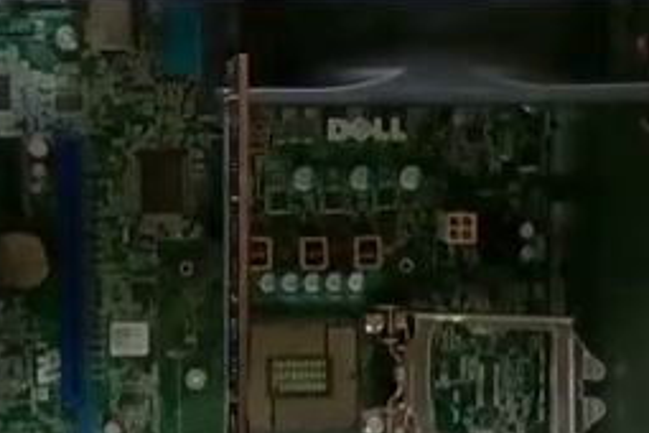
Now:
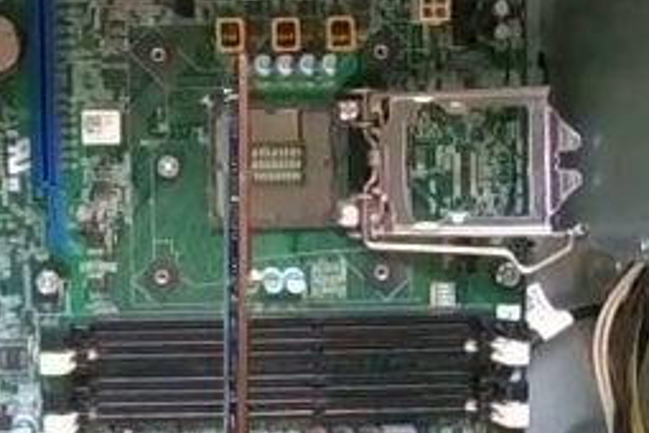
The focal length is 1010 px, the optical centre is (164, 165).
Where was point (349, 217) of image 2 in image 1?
[374, 428]
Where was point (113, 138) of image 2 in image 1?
[141, 350]
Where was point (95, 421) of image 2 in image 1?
out of view
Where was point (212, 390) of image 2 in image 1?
out of view
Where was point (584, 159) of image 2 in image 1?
[607, 388]
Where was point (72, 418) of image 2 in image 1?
out of view
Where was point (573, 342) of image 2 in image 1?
out of view
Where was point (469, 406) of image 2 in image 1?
out of view
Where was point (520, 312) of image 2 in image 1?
out of view
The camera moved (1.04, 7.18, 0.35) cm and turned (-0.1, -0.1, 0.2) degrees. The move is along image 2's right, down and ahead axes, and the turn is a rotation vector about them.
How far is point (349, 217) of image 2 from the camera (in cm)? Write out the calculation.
Match in image 1: (374, 428)
Lens distortion: small
Corrected for the turn = (374, 428) rotated by (0.1, 0.1, -0.2) degrees = (377, 425)
Shift in y = 425 - 217 = 208 px
Pixels from centre = 425 - 165 = 260 px
Depth = (focal length × move down - pixels from centre × move ahead) / shift = (1010 × 7.18 - 260 × 0.35) / 208 = (7251.8 - 91) / 208 = 7160.8 / 208 = 34.4 cm
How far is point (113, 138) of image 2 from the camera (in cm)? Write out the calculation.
Match in image 1: (141, 350)
Lens distortion: small
Corrected for the turn = (141, 350) rotated by (0.1, 0.1, -0.2) degrees = (143, 348)
Shift in y = 348 - 138 = 210 px
Pixels from centre = 348 - 165 = 183 px
Depth = (focal length × move down - pixels from centre × move ahead) / shift = (1010 × 7.18 - 183 × 0.35) / 210 = (7251.8 - 64.05) / 210 = 7187.75 / 210 = 34.2 cm
